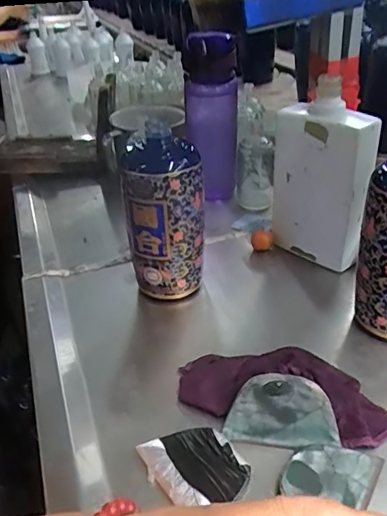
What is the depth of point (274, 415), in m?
0.389
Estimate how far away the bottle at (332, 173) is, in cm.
56.7
